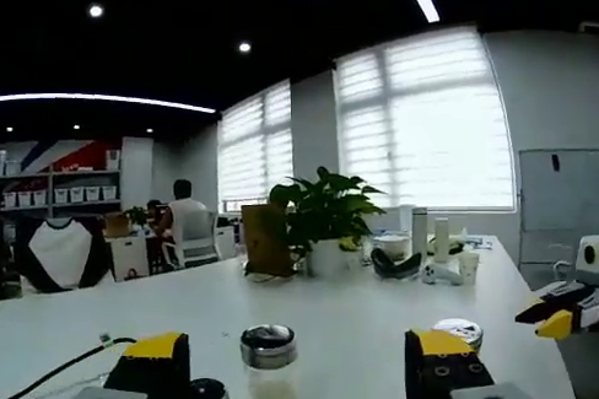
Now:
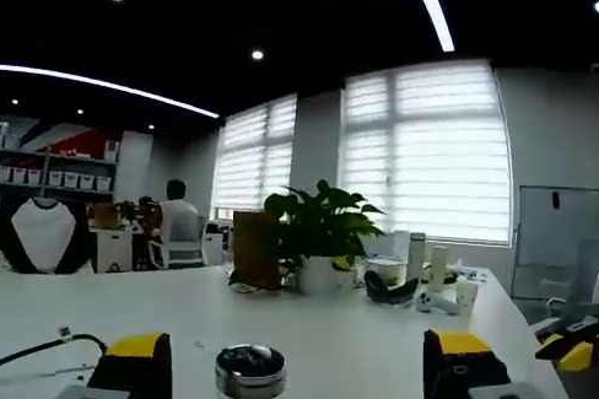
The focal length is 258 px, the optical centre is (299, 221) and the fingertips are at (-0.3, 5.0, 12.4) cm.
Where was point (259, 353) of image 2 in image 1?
[277, 331]
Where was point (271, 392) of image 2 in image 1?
[286, 360]
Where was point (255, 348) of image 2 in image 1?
[274, 327]
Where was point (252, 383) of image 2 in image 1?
[270, 354]
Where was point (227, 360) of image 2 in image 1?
[249, 338]
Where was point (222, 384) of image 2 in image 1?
[247, 357]
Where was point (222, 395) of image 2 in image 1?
[248, 367]
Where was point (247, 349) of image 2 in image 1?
[264, 328]
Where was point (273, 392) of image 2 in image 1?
[287, 360]
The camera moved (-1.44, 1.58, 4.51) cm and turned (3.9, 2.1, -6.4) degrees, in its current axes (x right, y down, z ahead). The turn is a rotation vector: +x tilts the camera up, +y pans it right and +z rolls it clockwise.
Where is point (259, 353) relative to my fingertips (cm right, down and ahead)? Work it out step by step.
Same point in image 1: (277, 331)
Lens distortion: too large to triangulate
Depth ≈ 18.0 cm
Right of the camera ≈ -3.1 cm
Down from the camera ≈ 10.3 cm
From the fingertips = (right, down, depth) − fingertips = (-3.1, 10.3, 18.0) − (-0.3, 5.0, 12.4) = (-2.8, 5.3, 5.6) cm
Between the fingers? no
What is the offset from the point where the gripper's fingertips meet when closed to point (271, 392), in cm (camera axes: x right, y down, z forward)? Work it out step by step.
Same point in image 1: (286, 360)
Lens distortion: large, but it mostly cancels out here
Corrected for the turn = (286, 360) rotated by (-3.9, -2.1, 6.4) degrees = (259, 381)
Shift in x = 259 − 271 = -12 px
Pixels from centre = 259 − 299 = -40 px
Depth = (focal length × move right − pixels from centre × move ahead) ÷ shift = (258 × (-1.44) − (-40) × 4.51) ÷ (-12) = (-371.52 − (-180.4)) ÷ (-12) = -191.12 ÷ (-12) = 15.9 cm
Right of the camera ≈ -2.1 cm
Down from the camera ≈ 12.6 cm
From the fingertips = (right, down, depth) − fingertips = (-2.1, 12.6, 15.9) − (-0.3, 5.0, 12.4) = (-1.8, 7.6, 3.5) cm
Between the fingers? no
